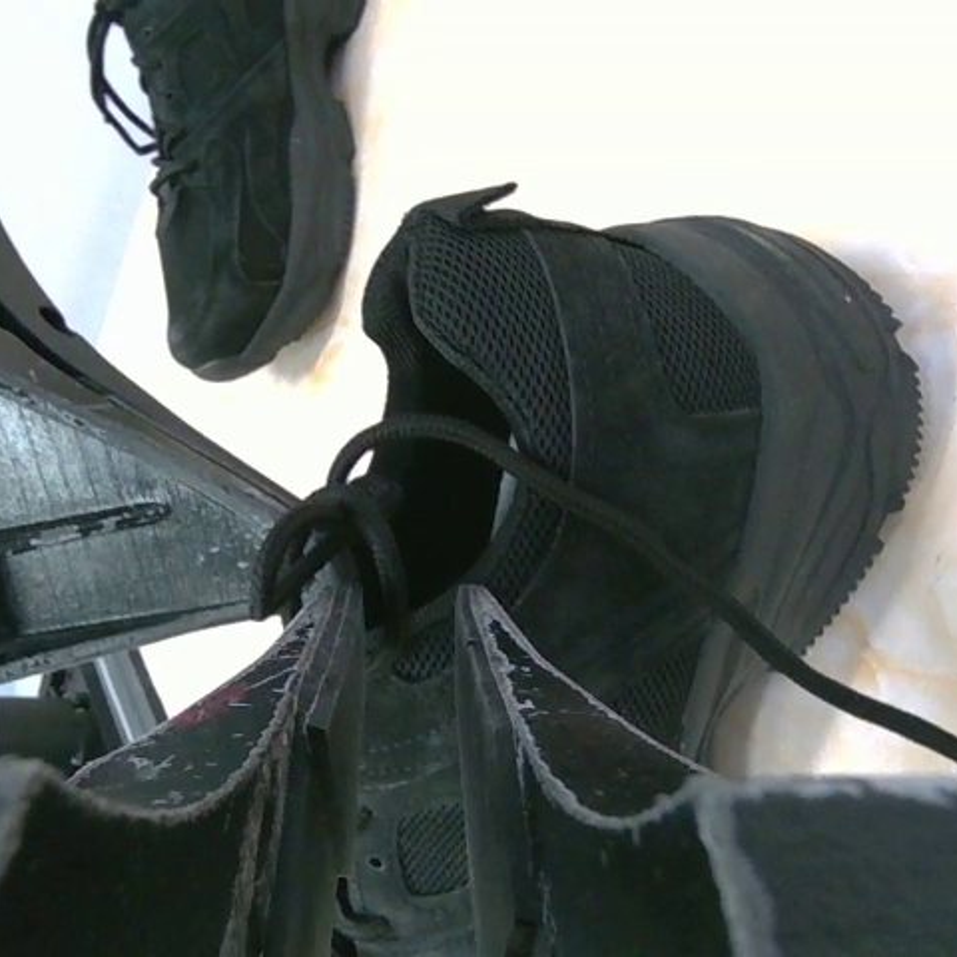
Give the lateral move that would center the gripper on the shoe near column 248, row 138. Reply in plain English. Compared with the fingertips, the shoe near column 248, row 138 sits off to the side by 7.6 centimetres left.
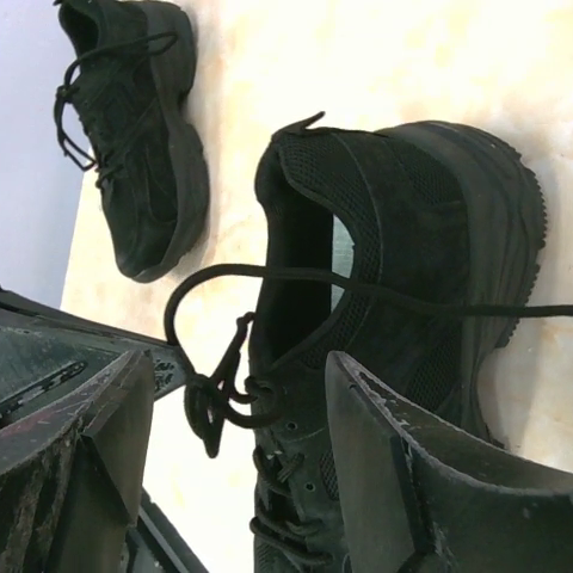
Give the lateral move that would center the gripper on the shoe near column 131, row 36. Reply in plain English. Compared with the fingertips, the shoe near column 131, row 36 sits off to the side by 9.8 centimetres left.
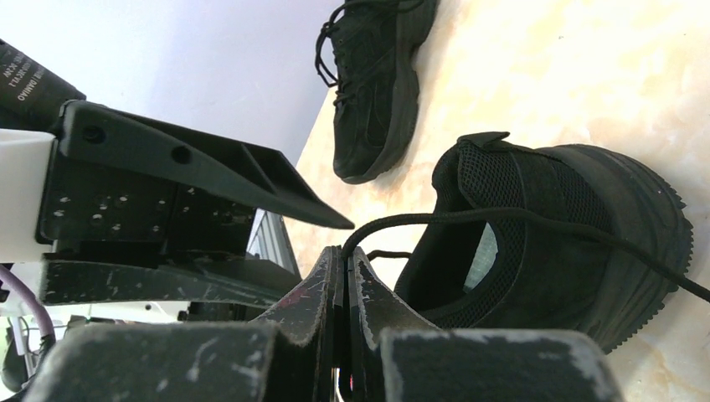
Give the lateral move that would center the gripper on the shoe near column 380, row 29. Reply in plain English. Compared with the fingertips, the shoe near column 380, row 29 sits off to the side by 3.3 centimetres right.
